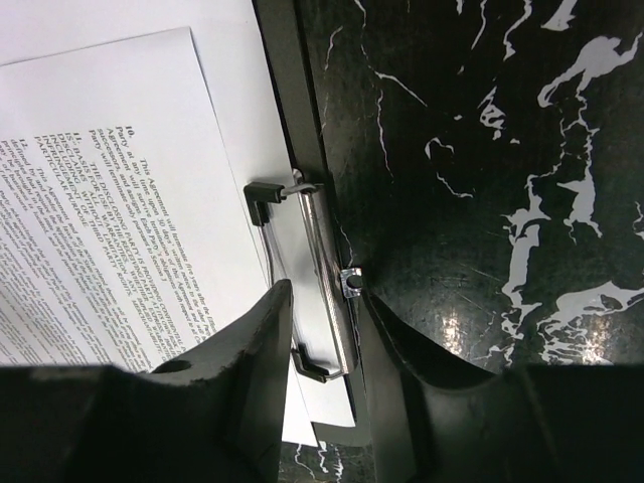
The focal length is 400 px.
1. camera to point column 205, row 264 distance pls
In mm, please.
168 mm
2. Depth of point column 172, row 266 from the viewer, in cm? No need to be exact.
17 cm
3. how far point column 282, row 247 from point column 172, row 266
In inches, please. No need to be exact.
2 in
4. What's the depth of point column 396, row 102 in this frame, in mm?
114 mm
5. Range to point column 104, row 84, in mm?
134 mm
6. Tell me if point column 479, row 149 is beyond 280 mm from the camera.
no
